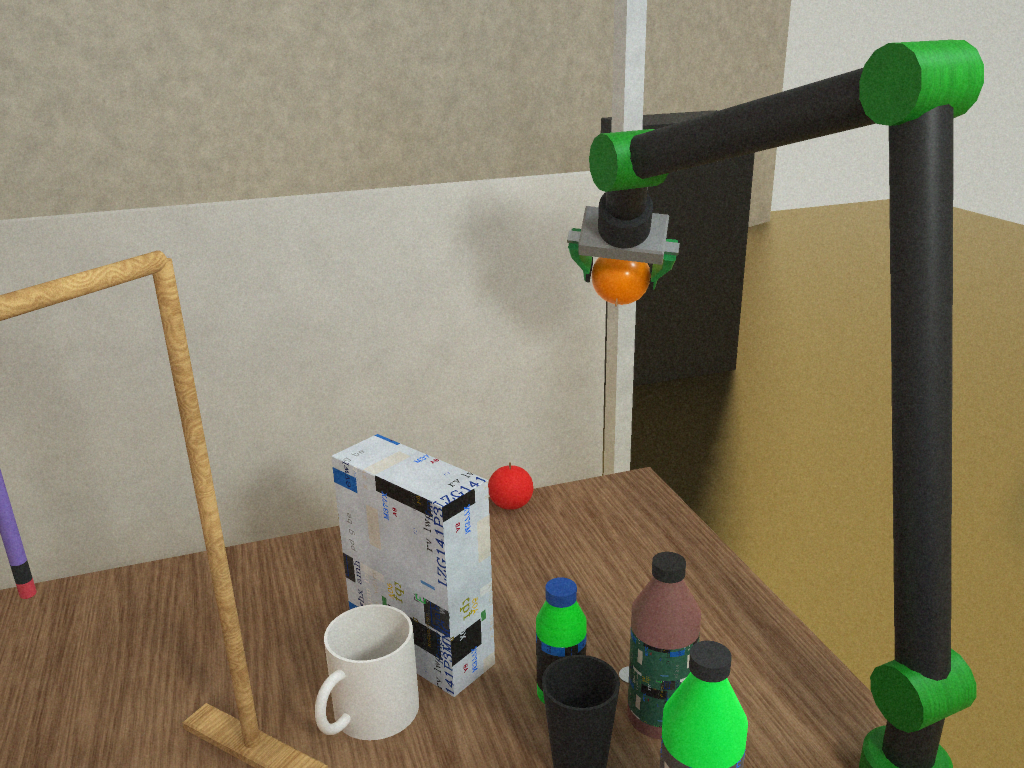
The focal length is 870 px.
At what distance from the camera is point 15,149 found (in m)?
2.828

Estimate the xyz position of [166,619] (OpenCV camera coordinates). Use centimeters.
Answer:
(-40.0, 27.3, 100.5)

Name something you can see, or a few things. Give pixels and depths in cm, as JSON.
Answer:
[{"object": "box", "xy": [420, 552], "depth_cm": 83.6}, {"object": "mug", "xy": [373, 684], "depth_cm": 80.6}]

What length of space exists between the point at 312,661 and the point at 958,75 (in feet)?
2.642

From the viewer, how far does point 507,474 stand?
1.183m

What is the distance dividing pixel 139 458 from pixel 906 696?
1035 millimetres

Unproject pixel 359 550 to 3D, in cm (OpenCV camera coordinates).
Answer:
(-16.0, 17.4, 90.9)

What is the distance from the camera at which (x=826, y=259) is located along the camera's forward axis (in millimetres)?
4959

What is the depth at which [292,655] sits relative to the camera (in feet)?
3.097

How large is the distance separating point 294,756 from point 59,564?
676 mm

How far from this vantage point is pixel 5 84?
2.758 metres

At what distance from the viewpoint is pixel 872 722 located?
839mm

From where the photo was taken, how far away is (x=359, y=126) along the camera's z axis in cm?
362.2

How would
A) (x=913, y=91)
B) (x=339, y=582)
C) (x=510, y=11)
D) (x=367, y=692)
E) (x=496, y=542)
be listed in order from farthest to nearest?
(x=510, y=11), (x=496, y=542), (x=339, y=582), (x=367, y=692), (x=913, y=91)

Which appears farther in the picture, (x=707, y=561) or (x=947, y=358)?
(x=707, y=561)

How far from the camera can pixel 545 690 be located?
0.745 metres

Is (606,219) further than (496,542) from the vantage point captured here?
No

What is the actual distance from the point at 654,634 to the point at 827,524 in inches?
73.55
